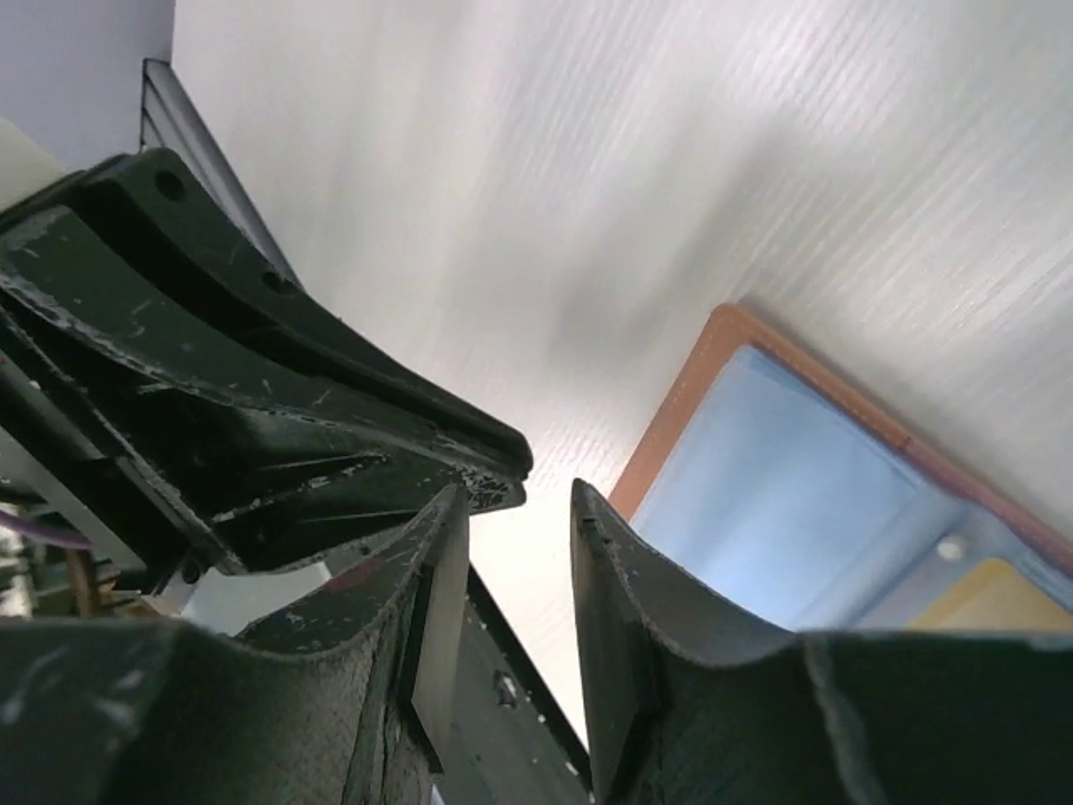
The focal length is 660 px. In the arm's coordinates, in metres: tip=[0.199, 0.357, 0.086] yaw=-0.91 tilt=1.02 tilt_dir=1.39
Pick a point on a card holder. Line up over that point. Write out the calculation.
Card holder: pixel (768, 478)
Where the gripper would land: (699, 446)
Error right in the image ≈ 0.024 m
Error up in the image ≈ -0.005 m
Image right, in the arm's axes = (cos(yaw), sin(yaw)) = (cos(-0.91), sin(-0.91)) = (0.614, -0.790)
Image up, in the arm's axes = (-sin(yaw), cos(yaw)) = (0.790, 0.614)
Move = error right * image right + error up * image up = 0.024 * (0.614, -0.790) + (-0.005) * (0.790, 0.614) = (0.011, -0.022) m
Target = tip + move = (0.199, 0.357) + (0.011, -0.022) = (0.210, 0.335) m
Length of the move = sqrt(0.011^2 + (-0.022)^2) = 0.025 m
Already lined up (within 0.02 m)? 0.025 >= 0.02, so no
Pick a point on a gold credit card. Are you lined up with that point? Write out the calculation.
Gold credit card: pixel (996, 599)
Where the gripper would land: (699, 446)
Error right in the image ≈ 0.078 m
Error up in the image ≈ -0.022 m
Image right, in the arm's axes = (cos(yaw), sin(yaw)) = (cos(-0.91), sin(-0.91)) = (0.614, -0.790)
Image up, in the arm's axes = (-sin(yaw), cos(yaw)) = (0.790, 0.614)
Move = error right * image right + error up * image up = 0.078 * (0.614, -0.790) + (-0.022) * (0.790, 0.614) = (0.031, -0.075) m
Target = tip + move = (0.199, 0.357) + (0.031, -0.075) = (0.230, 0.282) m
Length of the move = sqrt(0.031^2 + (-0.075)^2) = 0.081 m
Lined up (within 0.02 m)? 0.081 >= 0.02, so no
